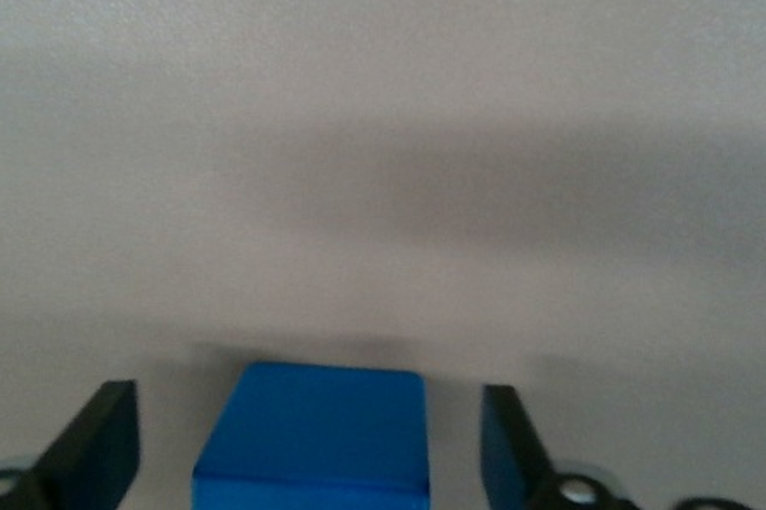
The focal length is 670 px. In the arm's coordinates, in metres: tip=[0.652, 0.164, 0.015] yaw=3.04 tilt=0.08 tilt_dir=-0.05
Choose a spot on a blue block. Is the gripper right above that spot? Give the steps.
Blue block: pixel (308, 464)
Going straight down, the gripper lands at: (316, 408)
Error right in the picture ≈ 0.000 m
Error up in the picture ≈ -0.003 m
Picture right, in the arm's axes = (cos(yaw), sin(yaw)) = (cos(3.04), sin(3.04)) = (-0.995, 0.101)
Picture up, in the arm's axes = (-sin(yaw), cos(yaw)) = (-0.101, -0.995)
Move = error right × picture right + error up × picture up = 0.000 × (-0.995, 0.101) + (-0.003) × (-0.101, -0.995) = (0.000, 0.003) m
Target = tip + move = (0.652, 0.164) + (0.000, 0.003) = (0.652, 0.167) m
Length of the move = √(0.000² + 0.003²) = 0.003 m
Lined up (within 0.02 m)? 0.003 < 0.02, so yes
